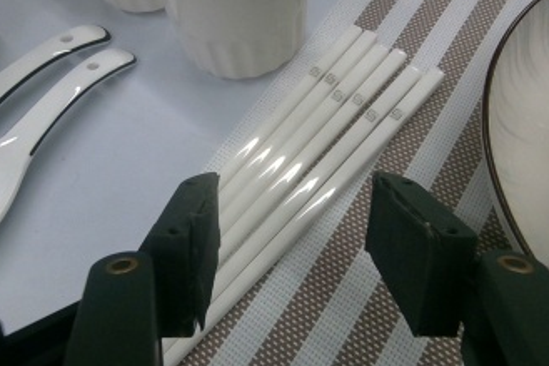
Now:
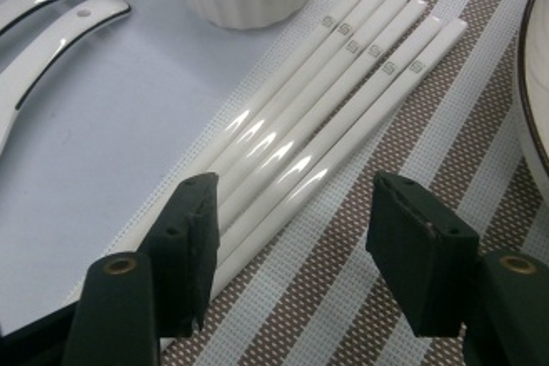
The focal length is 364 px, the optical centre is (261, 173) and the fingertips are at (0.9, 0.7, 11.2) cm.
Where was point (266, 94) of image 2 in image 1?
[260, 136]
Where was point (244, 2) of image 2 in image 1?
[237, 54]
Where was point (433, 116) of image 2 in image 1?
[413, 159]
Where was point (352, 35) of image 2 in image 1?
[337, 85]
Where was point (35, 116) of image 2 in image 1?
[46, 161]
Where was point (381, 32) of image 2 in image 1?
[364, 81]
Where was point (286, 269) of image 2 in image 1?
[286, 294]
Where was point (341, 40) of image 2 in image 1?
[327, 89]
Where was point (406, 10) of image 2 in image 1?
[388, 60]
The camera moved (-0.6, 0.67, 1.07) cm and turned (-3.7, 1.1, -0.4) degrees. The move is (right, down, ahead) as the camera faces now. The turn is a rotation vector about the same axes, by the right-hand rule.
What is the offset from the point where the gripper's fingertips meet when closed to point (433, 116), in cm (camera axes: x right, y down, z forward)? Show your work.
In image 1: (413, 159)
Lens distortion: small
Without the rotation = (413, 159) rotated by (3.7, -1.1, 0.4) degrees = (406, 137)
Shift in x = 406 - 433 = -27 px
Pixels from centre = 406 - 261 = 145 px
Depth = (focal length * move right - pixels from centre * move ahead) / shift = (364 * (-0.6) - 145 * 1.07) / (-27) = (-218.4 - 155.15) / (-27) = -373.55 / (-27) = 13.8 cm
Right of the camera = (x - centre x) * depth / focal length = (433 - 261) * 13.8 / 364 = 6.5 cm
Down from the camera = (y - centre y) * depth / focal length = (116 - 173) * 13.8 / 364 = -2.2 cm
From the fingertips = (right, down, depth) - fingertips = (6.5, -2.2, 13.8) - (0.9, 0.7, 11.2) = (5.6, -2.9, 2.6) cm
Between the fingers? no
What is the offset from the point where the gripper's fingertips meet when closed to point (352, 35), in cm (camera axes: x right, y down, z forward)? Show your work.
In image 1: (337, 85)
Lens distortion: small
Without the rotation = (337, 85) rotated by (3.7, -1.1, 0.4) degrees = (332, 61)
Shift in y = 61 - 35 = 26 px
Pixels from centre = 61 - 173 = -112 px
Depth = (focal length * move down - pixels from centre * move ahead) / shift = (364 * 0.67 - (-112) * 1.07) / 26 = (243.88 - (-119.84)) / 26 = 363.72 / 26 = 14.0 cm
Right of the camera = (x - centre x) * depth / focal length = (352 - 261) * 14.0 / 364 = 3.5 cm
Down from the camera = (y - centre y) * depth / focal length = (35 - 173) * 14.0 / 364 = -5.3 cm
From the fingertips = (right, down, depth) - fingertips = (3.5, -5.3, 14.0) - (0.9, 0.7, 11.2) = (2.6, -6.0, 2.8) cm
Between the fingers? no
